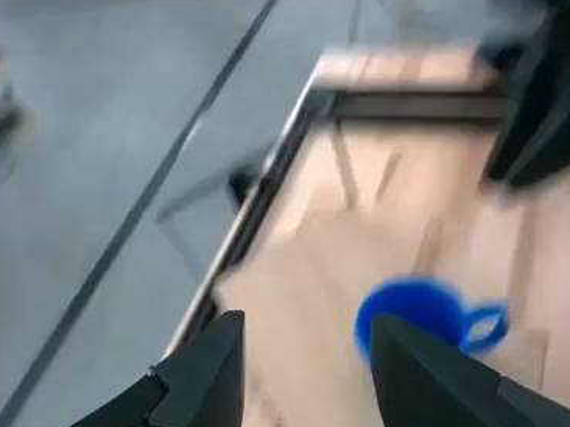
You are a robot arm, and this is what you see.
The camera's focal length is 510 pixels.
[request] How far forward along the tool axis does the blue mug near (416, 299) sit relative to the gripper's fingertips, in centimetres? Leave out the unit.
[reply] 28.9
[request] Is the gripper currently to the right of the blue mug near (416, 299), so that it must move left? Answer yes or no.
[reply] no
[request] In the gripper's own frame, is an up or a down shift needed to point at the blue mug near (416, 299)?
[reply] down
